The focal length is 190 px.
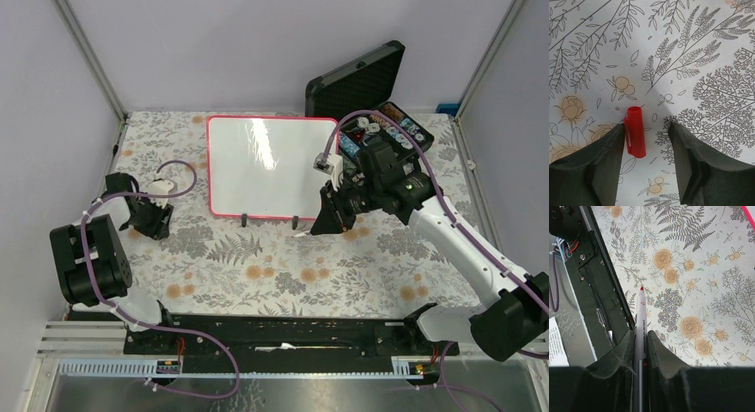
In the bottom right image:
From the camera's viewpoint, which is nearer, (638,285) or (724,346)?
(724,346)

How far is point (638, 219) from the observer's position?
15.90 inches

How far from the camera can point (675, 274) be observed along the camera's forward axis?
363mm

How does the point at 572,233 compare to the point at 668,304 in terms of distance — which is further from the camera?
the point at 572,233

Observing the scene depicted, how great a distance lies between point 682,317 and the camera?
356 millimetres

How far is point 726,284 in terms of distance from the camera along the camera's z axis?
323mm

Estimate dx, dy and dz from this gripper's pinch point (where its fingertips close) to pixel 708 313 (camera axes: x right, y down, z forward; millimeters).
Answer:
(108, -12, 186)

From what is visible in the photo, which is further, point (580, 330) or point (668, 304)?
point (580, 330)

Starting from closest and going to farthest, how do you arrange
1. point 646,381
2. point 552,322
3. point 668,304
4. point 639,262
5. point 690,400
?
point 690,400 < point 646,381 < point 668,304 < point 639,262 < point 552,322

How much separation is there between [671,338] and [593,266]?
0.872ft

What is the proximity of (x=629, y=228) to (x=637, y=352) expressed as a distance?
1.191ft

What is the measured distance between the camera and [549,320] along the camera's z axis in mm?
535

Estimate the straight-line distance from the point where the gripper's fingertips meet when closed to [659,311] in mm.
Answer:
230

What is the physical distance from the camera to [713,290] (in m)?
0.331

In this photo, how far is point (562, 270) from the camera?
516 millimetres

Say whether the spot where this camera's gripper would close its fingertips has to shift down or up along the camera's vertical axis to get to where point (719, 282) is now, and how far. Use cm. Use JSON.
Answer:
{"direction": "up", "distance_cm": 6.6}

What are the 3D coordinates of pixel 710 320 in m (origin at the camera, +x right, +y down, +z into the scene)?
(0.103, 0.020, 0.332)

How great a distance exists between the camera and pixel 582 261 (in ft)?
1.541

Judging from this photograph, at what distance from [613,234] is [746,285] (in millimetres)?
310

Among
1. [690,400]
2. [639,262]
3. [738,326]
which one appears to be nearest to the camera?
[690,400]

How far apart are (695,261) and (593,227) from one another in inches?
11.30

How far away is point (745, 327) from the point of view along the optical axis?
1.010 ft

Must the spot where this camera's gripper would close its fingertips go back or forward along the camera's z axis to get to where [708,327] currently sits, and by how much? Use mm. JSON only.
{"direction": "forward", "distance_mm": 185}

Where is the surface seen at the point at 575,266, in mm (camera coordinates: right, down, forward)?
(-206, -114, 488)

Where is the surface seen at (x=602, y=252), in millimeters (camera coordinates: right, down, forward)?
(-124, -141, 457)

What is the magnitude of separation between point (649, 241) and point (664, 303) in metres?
0.136

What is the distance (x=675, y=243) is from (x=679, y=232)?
0.021m
